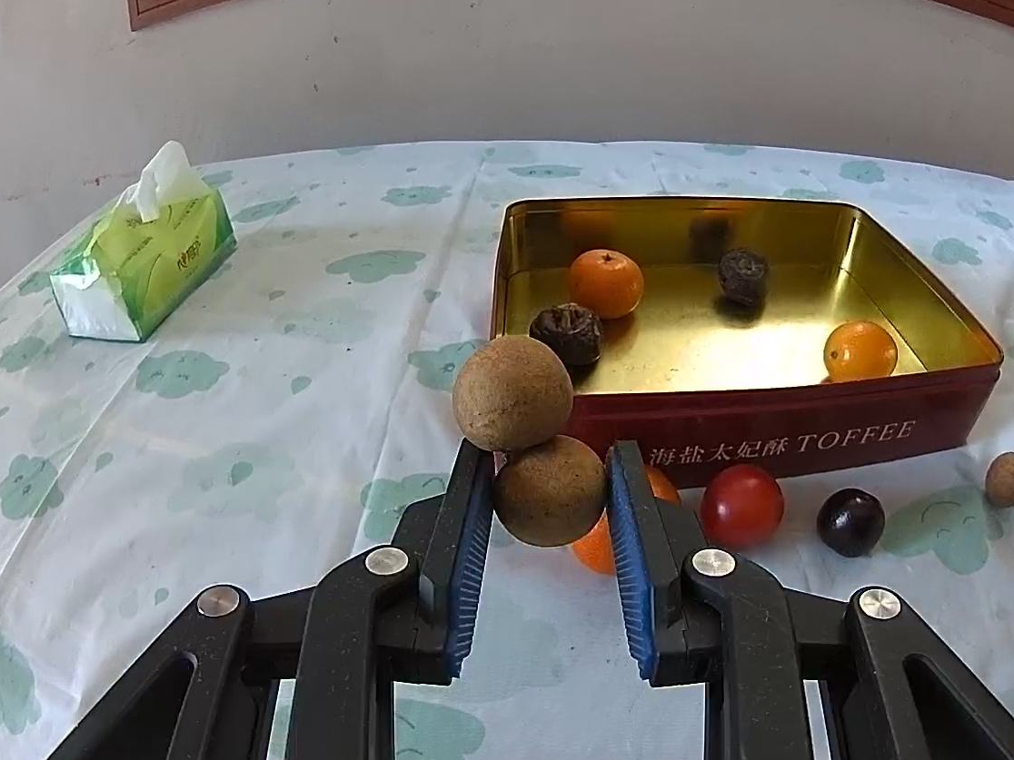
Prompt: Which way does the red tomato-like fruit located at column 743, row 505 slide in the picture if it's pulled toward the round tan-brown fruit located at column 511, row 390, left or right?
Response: Left.

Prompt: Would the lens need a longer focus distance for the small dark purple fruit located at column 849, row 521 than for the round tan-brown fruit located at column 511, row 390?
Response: Yes.

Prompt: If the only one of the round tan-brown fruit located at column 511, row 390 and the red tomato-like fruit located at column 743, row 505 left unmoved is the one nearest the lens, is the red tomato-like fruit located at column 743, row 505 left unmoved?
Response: No.

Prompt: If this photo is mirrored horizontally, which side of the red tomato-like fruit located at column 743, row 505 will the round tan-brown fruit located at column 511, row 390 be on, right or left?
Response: Right.

